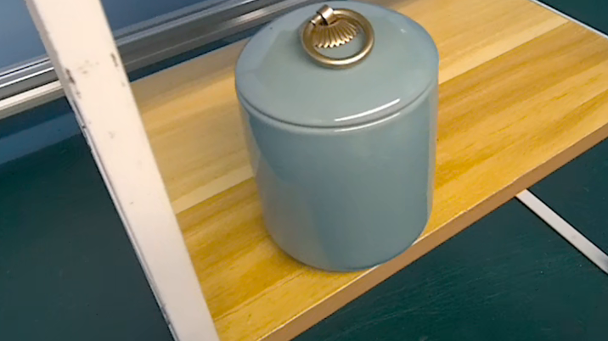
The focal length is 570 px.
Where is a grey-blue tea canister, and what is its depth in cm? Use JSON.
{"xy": [340, 66], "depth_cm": 18.6}
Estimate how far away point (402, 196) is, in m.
0.206
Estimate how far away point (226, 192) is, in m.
0.264
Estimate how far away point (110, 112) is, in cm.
13.1
